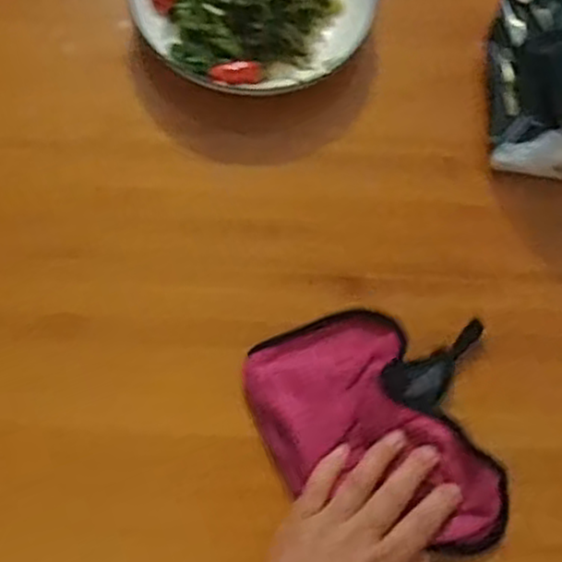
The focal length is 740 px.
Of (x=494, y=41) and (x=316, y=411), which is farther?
(x=494, y=41)

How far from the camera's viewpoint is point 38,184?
1.863ft

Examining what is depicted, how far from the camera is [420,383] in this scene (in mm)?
541

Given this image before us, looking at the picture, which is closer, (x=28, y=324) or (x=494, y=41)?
(x=28, y=324)

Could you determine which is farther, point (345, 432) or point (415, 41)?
point (415, 41)

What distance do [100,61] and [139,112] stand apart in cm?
5.4

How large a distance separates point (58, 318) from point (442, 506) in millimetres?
299

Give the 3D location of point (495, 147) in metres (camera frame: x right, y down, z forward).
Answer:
(0.171, -0.108, 0.598)

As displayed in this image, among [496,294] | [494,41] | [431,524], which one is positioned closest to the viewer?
[431,524]

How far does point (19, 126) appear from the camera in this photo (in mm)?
575

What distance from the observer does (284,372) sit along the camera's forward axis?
0.537 m

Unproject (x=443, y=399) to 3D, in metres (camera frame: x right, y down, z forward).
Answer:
(0.117, 0.085, 0.547)

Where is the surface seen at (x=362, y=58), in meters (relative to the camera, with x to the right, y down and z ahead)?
(0.069, -0.189, 0.626)

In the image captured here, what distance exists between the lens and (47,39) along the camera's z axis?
596 mm

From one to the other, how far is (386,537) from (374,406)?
0.306ft

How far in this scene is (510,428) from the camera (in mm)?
555

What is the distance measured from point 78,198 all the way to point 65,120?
6.8cm

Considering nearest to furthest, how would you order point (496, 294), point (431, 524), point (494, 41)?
point (431, 524), point (496, 294), point (494, 41)

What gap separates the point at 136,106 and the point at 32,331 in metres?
0.203

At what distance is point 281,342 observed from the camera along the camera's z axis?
21.51 inches

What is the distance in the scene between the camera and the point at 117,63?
604mm

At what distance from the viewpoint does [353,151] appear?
1.996ft

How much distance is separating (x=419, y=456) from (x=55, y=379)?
260 mm
